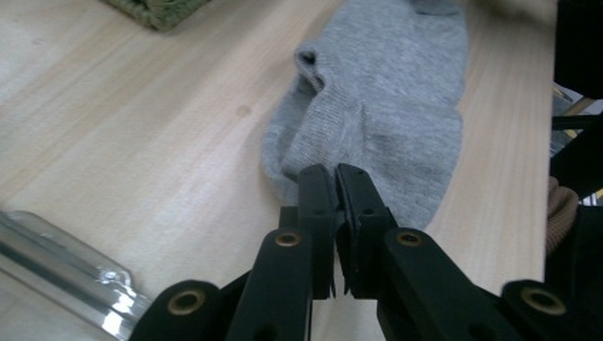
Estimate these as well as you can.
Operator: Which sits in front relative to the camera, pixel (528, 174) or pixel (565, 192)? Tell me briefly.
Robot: Pixel (528, 174) sits closer.
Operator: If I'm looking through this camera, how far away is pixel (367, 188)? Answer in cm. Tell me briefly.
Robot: About 8.5 cm.
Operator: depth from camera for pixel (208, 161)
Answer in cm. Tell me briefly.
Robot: Depth: 11.8 cm.
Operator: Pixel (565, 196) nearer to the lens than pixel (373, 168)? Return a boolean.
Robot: False
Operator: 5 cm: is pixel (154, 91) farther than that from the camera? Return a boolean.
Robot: True
